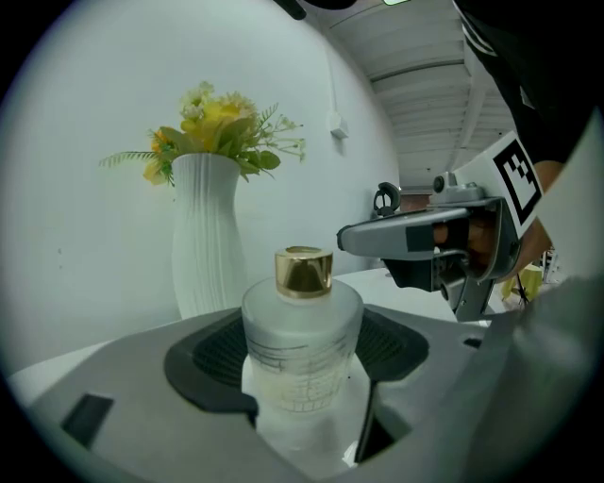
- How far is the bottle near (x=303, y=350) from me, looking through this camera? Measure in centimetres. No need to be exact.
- It's about 5 centimetres away.
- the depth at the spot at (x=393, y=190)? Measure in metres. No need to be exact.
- Maybe 0.64 metres.
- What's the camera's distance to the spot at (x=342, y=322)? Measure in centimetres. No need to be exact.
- The spot at (x=342, y=322) sits about 6 centimetres away.
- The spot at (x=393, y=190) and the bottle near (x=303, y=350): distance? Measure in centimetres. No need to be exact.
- It's about 81 centimetres.
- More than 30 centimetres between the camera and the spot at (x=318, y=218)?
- yes
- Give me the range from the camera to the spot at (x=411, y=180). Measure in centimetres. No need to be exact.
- Roughly 426 centimetres from the viewpoint.
